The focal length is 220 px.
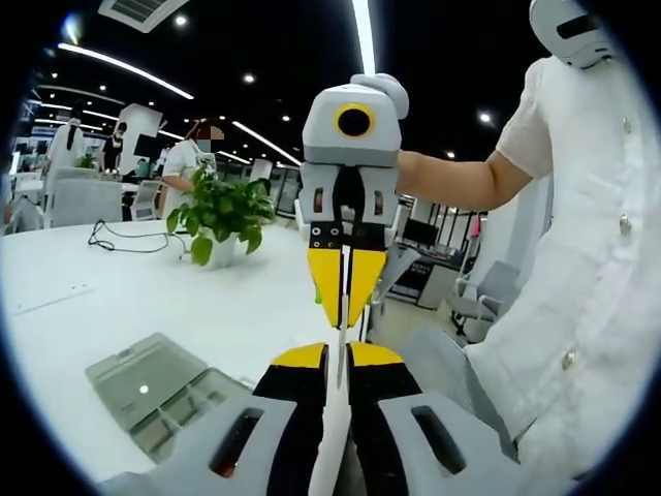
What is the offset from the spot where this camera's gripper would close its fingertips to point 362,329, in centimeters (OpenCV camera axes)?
(6.6, 15.2, 41.4)

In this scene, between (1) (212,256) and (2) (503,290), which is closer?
(1) (212,256)

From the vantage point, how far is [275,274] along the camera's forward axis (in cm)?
74.7

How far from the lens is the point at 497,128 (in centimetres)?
225.2

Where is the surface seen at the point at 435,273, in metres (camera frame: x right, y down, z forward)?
(1.365, 0.357, 2.735)

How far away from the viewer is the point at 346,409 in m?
0.26

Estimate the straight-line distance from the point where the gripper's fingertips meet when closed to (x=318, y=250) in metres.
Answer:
0.06

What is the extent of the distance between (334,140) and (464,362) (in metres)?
0.27

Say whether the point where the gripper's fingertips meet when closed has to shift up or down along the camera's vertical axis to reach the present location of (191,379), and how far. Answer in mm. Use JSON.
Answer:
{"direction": "down", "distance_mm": 101}

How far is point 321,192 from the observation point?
16.3cm

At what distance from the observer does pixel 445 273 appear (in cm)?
266.2

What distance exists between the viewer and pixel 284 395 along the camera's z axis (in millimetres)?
61

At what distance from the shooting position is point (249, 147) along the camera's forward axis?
15.573 ft

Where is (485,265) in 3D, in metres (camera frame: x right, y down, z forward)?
(1.777, 0.212, 2.118)

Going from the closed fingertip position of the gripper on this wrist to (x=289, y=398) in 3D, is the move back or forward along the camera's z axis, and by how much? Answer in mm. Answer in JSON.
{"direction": "back", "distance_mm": 56}

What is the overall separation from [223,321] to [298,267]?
53.7cm

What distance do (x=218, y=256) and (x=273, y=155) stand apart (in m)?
4.91

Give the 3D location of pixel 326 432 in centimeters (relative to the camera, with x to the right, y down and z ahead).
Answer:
(-1.1, 24.5, 21.0)

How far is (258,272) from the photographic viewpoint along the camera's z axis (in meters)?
0.72

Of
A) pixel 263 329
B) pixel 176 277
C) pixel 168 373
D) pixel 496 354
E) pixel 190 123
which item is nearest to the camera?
pixel 496 354

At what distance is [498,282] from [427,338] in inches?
81.49

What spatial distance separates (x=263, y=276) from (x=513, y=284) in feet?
6.75

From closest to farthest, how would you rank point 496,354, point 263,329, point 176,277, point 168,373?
point 496,354 → point 168,373 → point 263,329 → point 176,277

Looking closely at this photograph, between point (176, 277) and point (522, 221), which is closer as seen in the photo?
point (176, 277)

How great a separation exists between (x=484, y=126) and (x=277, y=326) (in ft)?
12.10

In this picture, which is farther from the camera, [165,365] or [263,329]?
[263,329]

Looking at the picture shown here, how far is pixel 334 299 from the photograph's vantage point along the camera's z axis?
0.397ft
